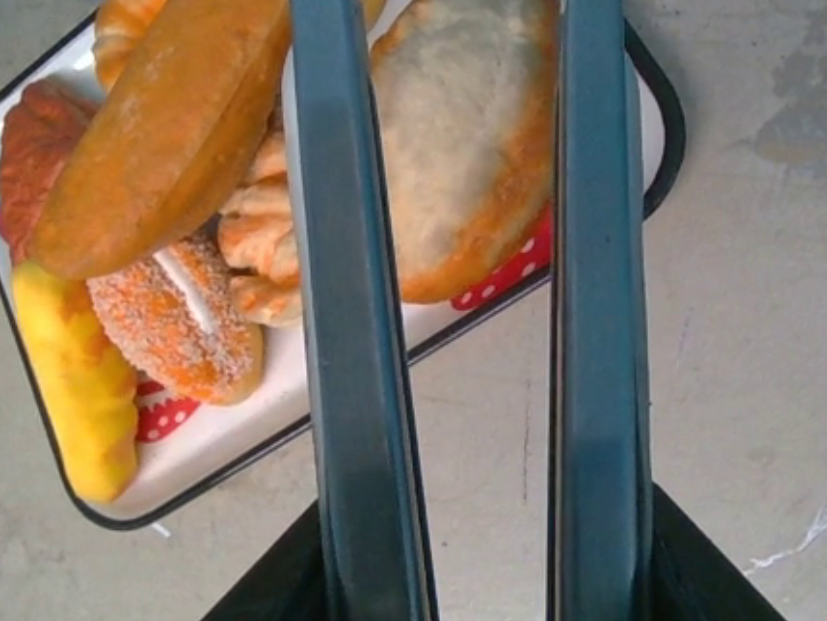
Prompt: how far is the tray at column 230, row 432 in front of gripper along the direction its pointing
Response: Around 21.9 cm.

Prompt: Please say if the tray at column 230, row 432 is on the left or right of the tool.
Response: Left.

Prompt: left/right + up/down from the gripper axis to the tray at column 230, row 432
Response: 12.8 cm left, 17.3 cm down.

